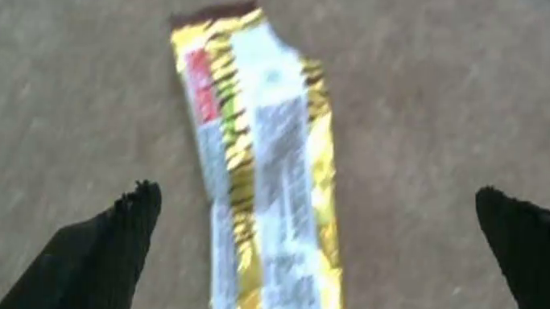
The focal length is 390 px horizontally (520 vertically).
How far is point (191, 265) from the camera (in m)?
0.21
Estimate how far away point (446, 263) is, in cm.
26.2
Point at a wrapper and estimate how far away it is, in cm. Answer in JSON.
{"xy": [270, 184], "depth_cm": 22.0}
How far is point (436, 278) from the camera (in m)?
0.26
